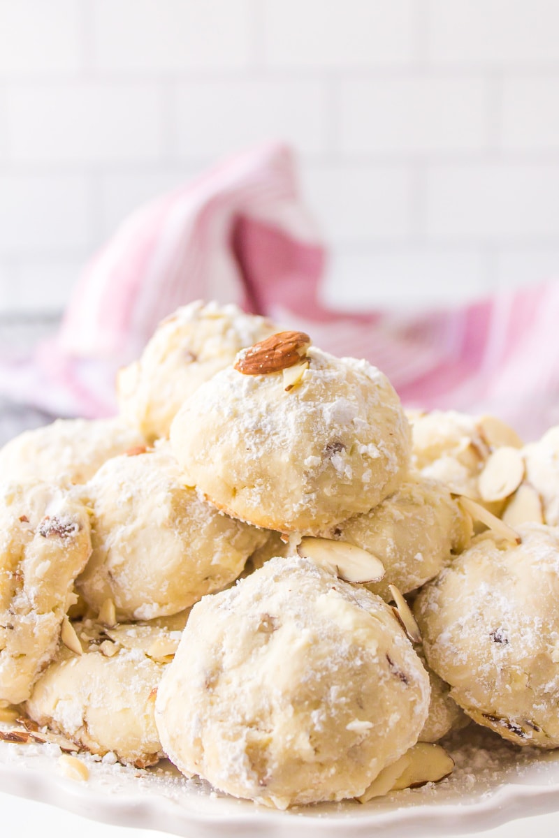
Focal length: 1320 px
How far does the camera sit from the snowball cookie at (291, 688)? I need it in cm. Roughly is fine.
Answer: 22 centimeters
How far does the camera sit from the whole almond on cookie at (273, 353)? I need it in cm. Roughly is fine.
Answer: 25 centimeters
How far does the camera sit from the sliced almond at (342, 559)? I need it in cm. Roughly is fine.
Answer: 25 centimeters
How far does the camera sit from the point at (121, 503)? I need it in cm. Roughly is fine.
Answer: 26 centimeters
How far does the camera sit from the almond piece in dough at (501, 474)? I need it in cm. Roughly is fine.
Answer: 29 centimeters
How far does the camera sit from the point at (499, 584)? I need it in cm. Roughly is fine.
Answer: 25 centimeters
